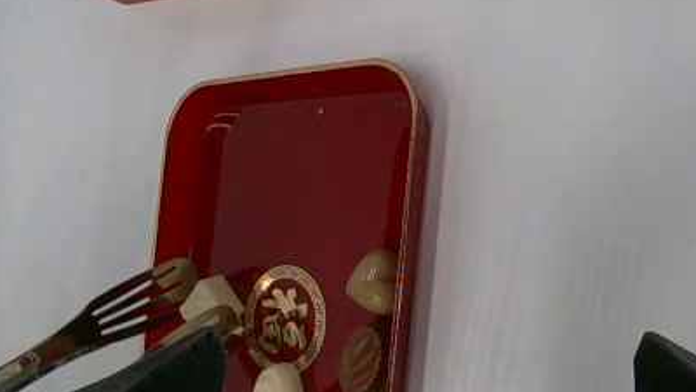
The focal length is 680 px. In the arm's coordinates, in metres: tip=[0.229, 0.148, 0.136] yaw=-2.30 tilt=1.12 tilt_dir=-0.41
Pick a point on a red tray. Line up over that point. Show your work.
Red tray: at (298, 178)
Going straight down, the gripper lands at: (612, 357)
Error right in the picture ~ -0.154 m
Error up in the picture ~ 0.089 m
Picture right, in the arm's axes = (cos(yaw), sin(yaw)) = (cos(-2.30), sin(-2.30)) = (-0.666, -0.746)
Picture up, in the arm's axes = (-sin(yaw), cos(yaw)) = (0.746, -0.666)
Move = error right * picture right + error up * picture up = -0.154 * (-0.666, -0.746) + 0.089 * (0.746, -0.666) = (0.169, 0.056) m
Goal = tip + move = (0.229, 0.148) + (0.169, 0.056) = (0.398, 0.204) m
Distance to move = sqrt(0.169**2 + 0.056**2) = 0.178 m
Lined up before moving (within 0.02 m)? 0.178 >= 0.02, so no
